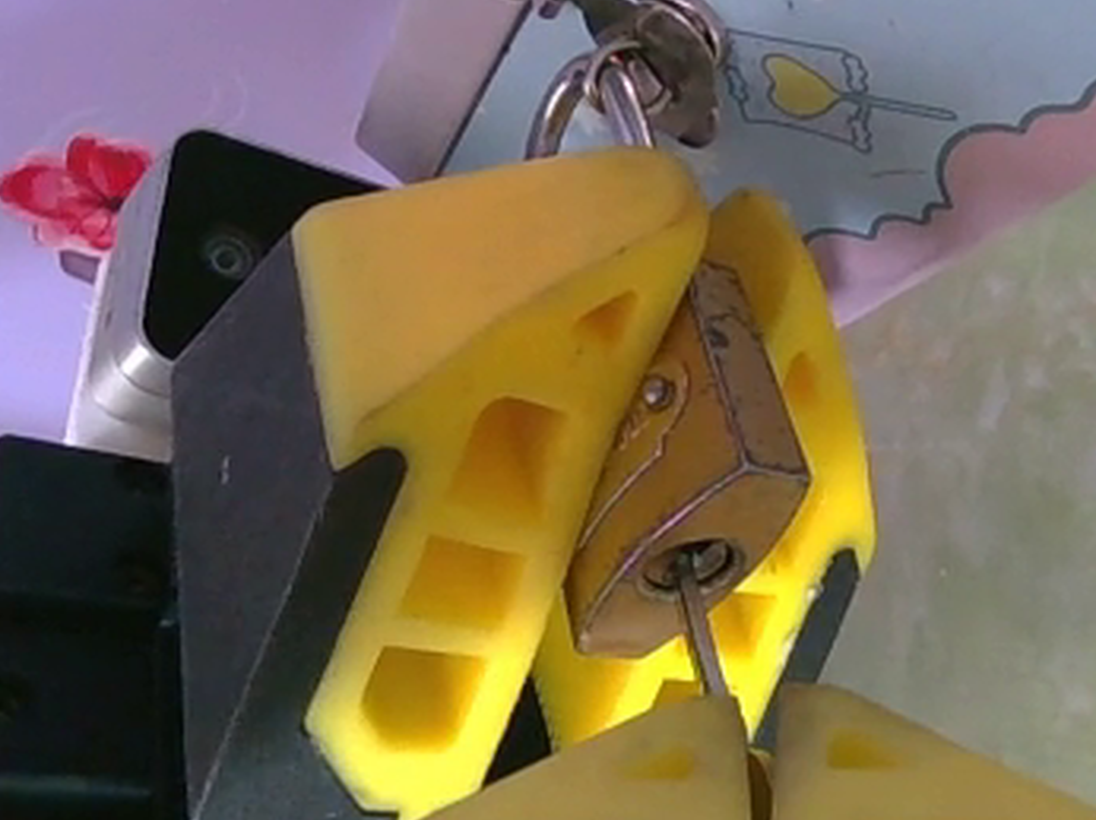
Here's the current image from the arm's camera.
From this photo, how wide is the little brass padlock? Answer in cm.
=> 1.8 cm.
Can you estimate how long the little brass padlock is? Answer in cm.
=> 3.3 cm.
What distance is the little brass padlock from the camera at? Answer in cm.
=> 10.5 cm.
